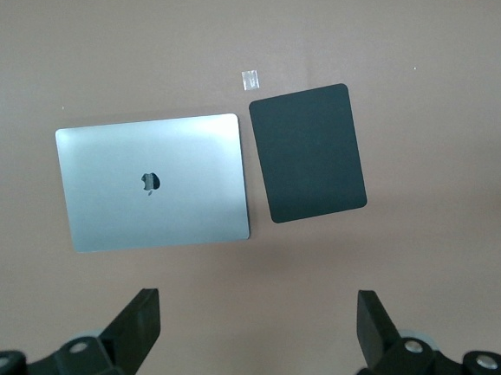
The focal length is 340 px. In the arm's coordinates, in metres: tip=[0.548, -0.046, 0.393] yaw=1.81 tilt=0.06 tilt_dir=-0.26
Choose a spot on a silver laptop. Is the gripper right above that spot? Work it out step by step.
Silver laptop: pixel (149, 184)
Where the gripper would land: (280, 174)
Offset right in the picture ≈ -0.218 m
Offset up in the picture ≈ -0.010 m
Picture right, in the arm's axes = (cos(yaw), sin(yaw)) = (cos(1.81), sin(1.81)) = (-0.237, 0.972)
Picture up, in the arm's axes = (-sin(yaw), cos(yaw)) = (-0.972, -0.237)
Move = offset right · picture right + offset up · picture up = -0.218 · (-0.237, 0.972) + (-0.010) · (-0.972, -0.237) = (0.061, -0.210) m
Target = tip + move = (0.548, -0.046) + (0.061, -0.210) = (0.609, -0.256) m
Distance to move = √(0.061² + (-0.210)²) = 0.219 m
Lined up (within 0.02 m)? 0.219 ≥ 0.02, so no
